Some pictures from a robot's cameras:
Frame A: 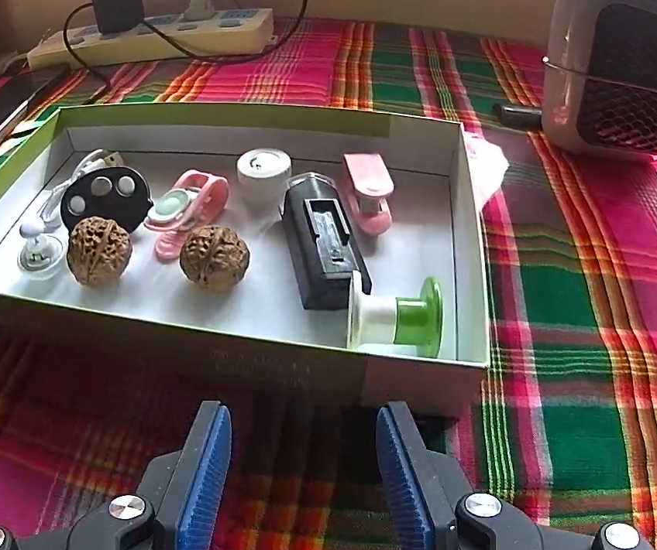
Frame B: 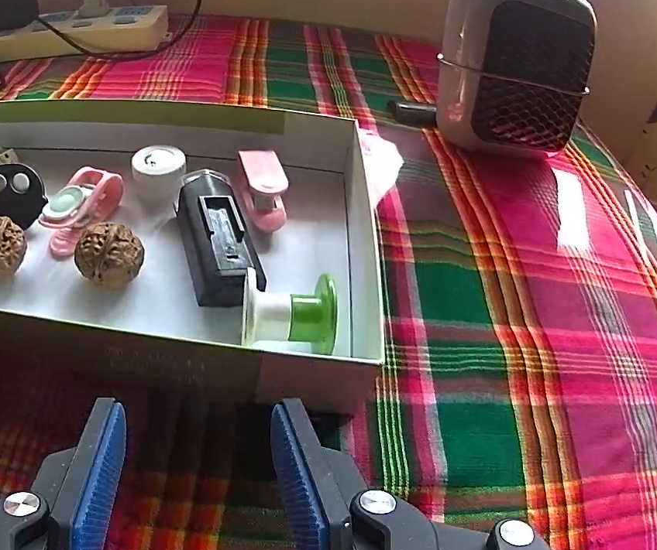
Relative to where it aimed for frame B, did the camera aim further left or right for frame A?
left
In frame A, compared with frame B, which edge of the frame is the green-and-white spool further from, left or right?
left
